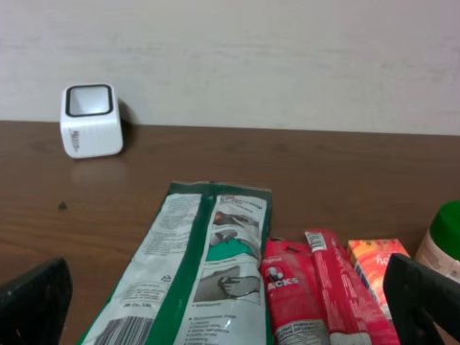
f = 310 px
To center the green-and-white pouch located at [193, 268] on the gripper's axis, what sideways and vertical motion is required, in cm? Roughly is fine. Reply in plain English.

In the tool frame, pointing the fingers straight at the green-and-white pouch located at [193, 268] calls for a shift of 3 centimetres to the left and 12 centimetres down.

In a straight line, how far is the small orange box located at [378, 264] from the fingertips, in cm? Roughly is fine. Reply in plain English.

The straight-line distance between the gripper tips and the small orange box located at [378, 264] is 25 centimetres.

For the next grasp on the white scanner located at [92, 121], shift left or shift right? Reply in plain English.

In the photo, the white scanner located at [92, 121] is found to the left of the gripper.

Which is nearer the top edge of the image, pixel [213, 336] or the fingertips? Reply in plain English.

The fingertips are closer to the top edge than pixel [213, 336].

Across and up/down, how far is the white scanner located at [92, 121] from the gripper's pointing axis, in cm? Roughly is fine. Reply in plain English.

Aligning the claw with the white scanner located at [92, 121] in the end effector's frame takes 20 centimetres to the left and 6 centimetres down.

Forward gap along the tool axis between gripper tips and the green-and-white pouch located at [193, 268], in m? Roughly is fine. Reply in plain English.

The remaining forward travel before the fingers are even with the green-and-white pouch located at [193, 268] is 0.14 metres.

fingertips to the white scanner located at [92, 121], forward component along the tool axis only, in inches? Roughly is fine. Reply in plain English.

For the fingertips to be even with the white scanner located at [92, 121], the arm must advance 15 inches.

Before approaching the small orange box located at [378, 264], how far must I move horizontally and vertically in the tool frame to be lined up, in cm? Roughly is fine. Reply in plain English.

The in-plane displacement from the gripper axis to the small orange box located at [378, 264] amounts to 14 centimetres to the right and 13 centimetres down.

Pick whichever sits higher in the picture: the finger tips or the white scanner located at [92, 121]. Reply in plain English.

In the picture, the white scanner located at [92, 121] appears higher than the finger tips.

